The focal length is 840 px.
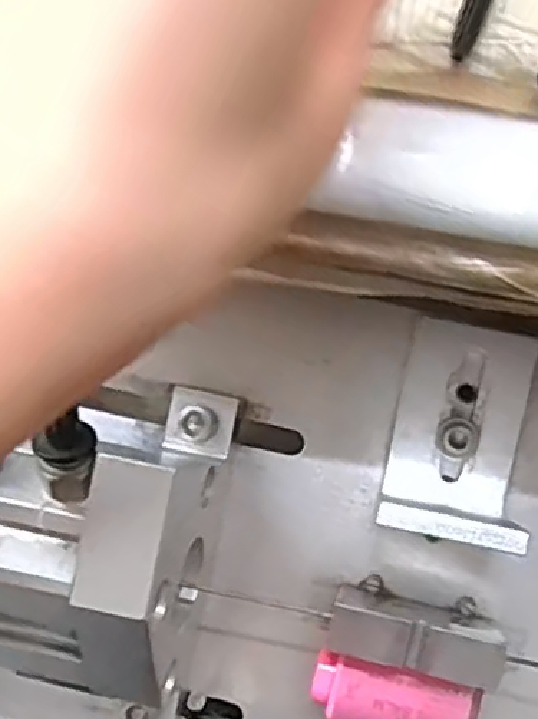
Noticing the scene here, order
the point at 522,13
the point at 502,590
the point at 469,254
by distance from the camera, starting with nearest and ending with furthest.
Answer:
the point at 469,254 → the point at 522,13 → the point at 502,590

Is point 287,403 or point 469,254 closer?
point 469,254

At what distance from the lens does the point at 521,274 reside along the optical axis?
179 mm

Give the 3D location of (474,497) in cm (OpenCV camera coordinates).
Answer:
(6.2, 4.1, 24.7)

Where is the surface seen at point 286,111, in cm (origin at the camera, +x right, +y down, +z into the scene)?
(0.3, -3.4, 12.1)

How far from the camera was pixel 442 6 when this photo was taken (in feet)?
0.685

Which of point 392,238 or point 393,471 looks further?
point 393,471

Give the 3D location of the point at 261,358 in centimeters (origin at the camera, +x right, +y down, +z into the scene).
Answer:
(-0.2, 0.0, 26.4)

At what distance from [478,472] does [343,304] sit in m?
0.065

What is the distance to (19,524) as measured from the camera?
0.216m

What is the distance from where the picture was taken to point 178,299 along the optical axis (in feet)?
0.395

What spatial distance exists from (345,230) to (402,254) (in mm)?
13

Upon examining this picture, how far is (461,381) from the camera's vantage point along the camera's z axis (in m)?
0.249

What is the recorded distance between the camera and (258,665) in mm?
261

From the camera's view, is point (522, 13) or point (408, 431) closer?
point (522, 13)

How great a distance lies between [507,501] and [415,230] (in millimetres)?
106

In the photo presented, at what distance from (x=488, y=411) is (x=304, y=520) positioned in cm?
6.6

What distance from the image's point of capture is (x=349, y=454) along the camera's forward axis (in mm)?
259

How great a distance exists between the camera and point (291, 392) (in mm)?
263

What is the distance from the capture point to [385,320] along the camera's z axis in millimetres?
256

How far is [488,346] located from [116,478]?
0.383ft

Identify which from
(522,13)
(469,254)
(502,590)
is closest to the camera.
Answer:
(469,254)
